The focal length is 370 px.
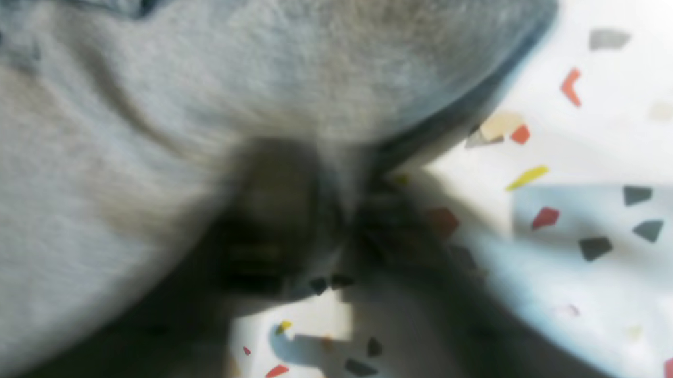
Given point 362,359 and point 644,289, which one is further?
point 362,359

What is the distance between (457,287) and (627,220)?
82 millimetres

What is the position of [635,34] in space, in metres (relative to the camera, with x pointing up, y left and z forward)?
(0.045, -0.088, 0.114)

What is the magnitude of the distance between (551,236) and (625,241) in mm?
20

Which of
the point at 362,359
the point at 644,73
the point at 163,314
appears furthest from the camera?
the point at 362,359

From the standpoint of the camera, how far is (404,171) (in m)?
0.126

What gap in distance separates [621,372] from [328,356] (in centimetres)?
9.7

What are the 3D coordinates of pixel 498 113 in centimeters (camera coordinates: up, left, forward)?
(2.4, -5.1, 12.1)

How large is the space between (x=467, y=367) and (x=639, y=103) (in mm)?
108

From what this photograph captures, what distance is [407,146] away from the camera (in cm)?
12.3

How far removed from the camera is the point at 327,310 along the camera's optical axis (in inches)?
5.79

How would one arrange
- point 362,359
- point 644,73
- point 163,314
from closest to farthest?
point 163,314 → point 644,73 → point 362,359

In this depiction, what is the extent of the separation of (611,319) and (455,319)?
3.54 inches

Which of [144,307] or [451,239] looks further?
[451,239]

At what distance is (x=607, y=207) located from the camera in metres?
0.117

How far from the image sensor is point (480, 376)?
49mm

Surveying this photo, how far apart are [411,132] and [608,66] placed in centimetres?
6.1

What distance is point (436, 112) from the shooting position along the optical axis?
11.9cm

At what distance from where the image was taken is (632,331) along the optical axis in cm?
11.6

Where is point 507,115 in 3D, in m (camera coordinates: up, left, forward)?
(0.024, -0.055, 0.122)

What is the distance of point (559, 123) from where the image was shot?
12.1cm

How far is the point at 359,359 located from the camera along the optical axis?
14.4cm

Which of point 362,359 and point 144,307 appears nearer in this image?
point 144,307
